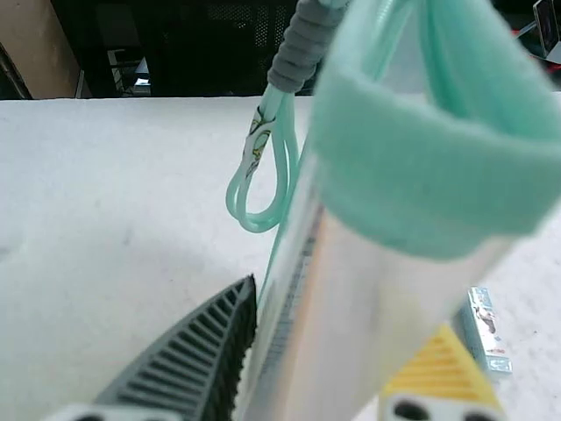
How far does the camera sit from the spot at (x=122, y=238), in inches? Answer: 11.7in
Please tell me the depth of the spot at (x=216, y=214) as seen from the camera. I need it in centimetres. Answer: 32.0cm
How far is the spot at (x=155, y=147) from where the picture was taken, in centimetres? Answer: 37.3cm
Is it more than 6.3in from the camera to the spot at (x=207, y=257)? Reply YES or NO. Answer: YES
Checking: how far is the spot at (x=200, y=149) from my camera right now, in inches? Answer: 14.8in
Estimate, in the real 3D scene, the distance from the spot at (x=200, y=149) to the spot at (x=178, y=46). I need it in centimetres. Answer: 26.9cm
